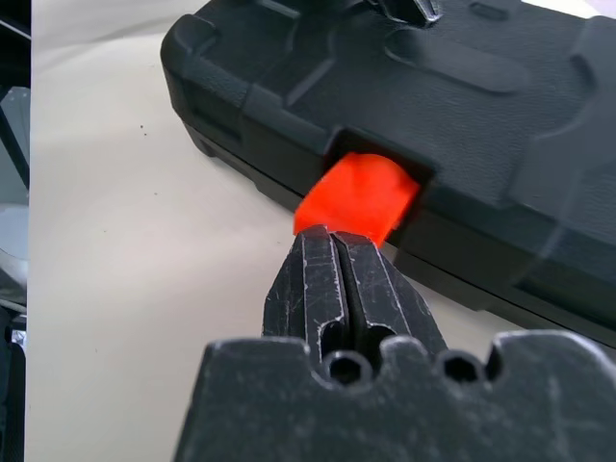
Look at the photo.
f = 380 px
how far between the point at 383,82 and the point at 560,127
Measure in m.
approx 0.062 meters
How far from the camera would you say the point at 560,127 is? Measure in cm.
It's roughly 12.7 centimeters from the lens.
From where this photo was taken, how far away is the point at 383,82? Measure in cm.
I'd say 14.0 centimeters.
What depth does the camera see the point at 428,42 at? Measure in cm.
It's roughly 15.3 centimeters from the lens.
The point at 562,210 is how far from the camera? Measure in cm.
About 11.2 centimeters from the camera.
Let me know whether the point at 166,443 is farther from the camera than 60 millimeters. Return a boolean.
True
